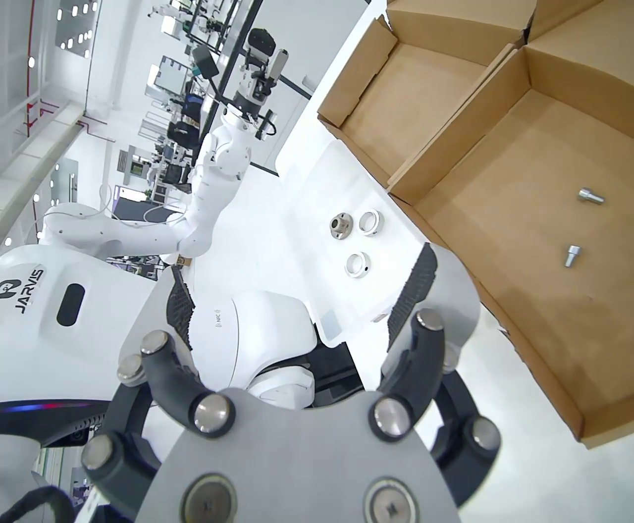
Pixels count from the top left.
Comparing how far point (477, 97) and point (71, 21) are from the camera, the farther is point (71, 21).
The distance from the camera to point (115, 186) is 225.0 inches.
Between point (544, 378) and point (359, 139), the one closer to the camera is point (544, 378).
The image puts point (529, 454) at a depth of 8.2 inches.
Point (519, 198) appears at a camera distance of 10.3 inches.
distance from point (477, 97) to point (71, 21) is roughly 308.5 inches
